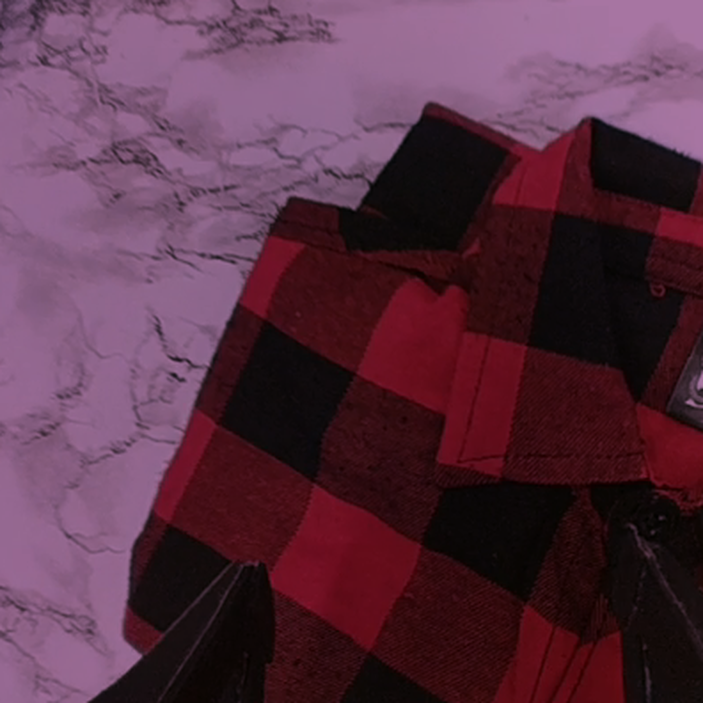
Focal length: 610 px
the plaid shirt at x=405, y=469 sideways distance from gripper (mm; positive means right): -6
